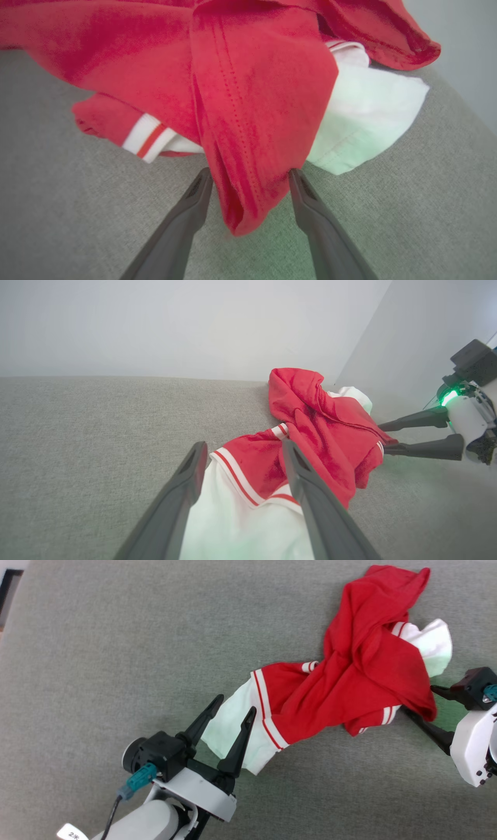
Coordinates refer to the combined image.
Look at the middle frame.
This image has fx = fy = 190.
Estimate the real-world distance between the garment at column 322, row 415 and the pale wall at column 155, row 326. Approximately 40.3 cm.
What's the depth to the garment at column 322, row 415? Approximately 24.5 cm.
Tell me the distance from the viewpoint to the pale wall at column 155, row 326. Approximately 42.3 cm.
camera to the spot at pixel column 372, row 302 distance pls Approximately 55.4 cm.
For this photo, is the spot at pixel column 311, row 334 or the spot at pixel column 244, row 316 closer to the camera? The spot at pixel column 244, row 316.
Which of the spot at pixel column 240, row 348 and the spot at pixel column 218, row 549 is at the front, depth-wise? The spot at pixel column 218, row 549.
